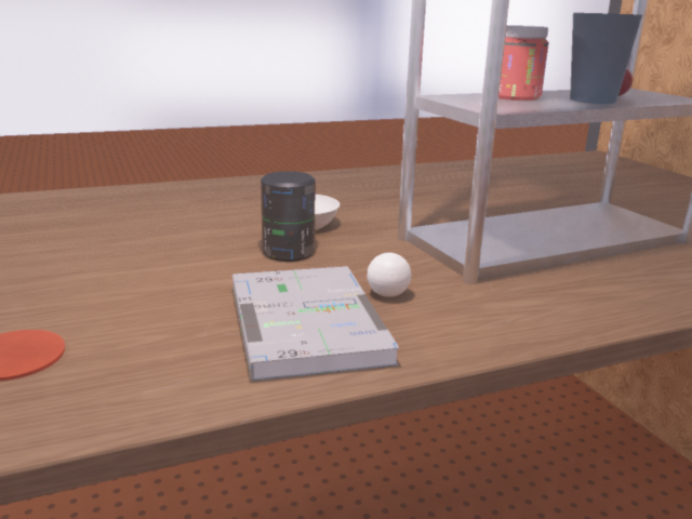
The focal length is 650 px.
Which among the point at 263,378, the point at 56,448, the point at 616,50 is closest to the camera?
the point at 56,448

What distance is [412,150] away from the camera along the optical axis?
926mm

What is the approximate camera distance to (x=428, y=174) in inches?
53.46

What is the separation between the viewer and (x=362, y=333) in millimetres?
659

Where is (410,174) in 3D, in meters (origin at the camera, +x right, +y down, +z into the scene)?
(0.093, -0.123, 0.939)

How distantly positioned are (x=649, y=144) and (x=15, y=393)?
1.405m

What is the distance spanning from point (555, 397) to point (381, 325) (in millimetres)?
1204

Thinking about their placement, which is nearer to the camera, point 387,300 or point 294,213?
point 387,300

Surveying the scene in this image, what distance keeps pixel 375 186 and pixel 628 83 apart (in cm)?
49.0

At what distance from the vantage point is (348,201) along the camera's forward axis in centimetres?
115.9

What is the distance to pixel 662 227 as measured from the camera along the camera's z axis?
3.341 ft

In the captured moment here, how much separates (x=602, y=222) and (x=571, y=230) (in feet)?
0.265

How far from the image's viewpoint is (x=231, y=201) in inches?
44.86

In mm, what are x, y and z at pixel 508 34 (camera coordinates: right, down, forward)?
(216, -299, 861)

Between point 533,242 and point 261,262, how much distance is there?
391 mm

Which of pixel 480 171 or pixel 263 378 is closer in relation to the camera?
pixel 263 378

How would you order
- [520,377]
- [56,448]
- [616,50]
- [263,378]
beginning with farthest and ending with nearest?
[616,50]
[520,377]
[263,378]
[56,448]

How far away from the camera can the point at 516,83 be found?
87.4 centimetres

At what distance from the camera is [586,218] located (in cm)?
104.9

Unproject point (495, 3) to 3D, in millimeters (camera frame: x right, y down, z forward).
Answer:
(164, -280, 711)

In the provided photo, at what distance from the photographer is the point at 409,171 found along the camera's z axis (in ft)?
3.073

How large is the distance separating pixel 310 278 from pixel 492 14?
0.364 metres
